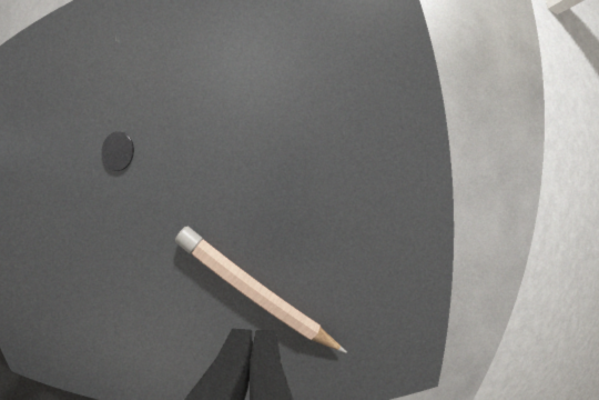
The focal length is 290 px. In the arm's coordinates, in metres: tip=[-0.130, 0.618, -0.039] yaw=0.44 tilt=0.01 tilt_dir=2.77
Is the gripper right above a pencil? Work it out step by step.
Pencil: pixel (253, 288)
Spot straight below the gripper: (263, 297)
Error right in the picture ~ -0.005 m
Error up in the picture ~ 0.005 m
Picture right, in the arm's axes = (cos(yaw), sin(yaw)) = (cos(0.44), sin(0.44)) = (0.905, 0.426)
Picture up, in the arm's axes = (-sin(yaw), cos(yaw)) = (-0.426, 0.905)
Move = error right * picture right + error up * picture up = -0.005 * (0.905, 0.426) + 0.005 * (-0.426, 0.905) = (-0.007, 0.002) m
Goal = tip + move = (-0.130, 0.618) + (-0.007, 0.002) = (-0.137, 0.620) m
Distance to move = sqrt((-0.007)**2 + 0.002**2) = 0.007 m
Lined up (within 0.02 m)? 0.007 < 0.02, so yes
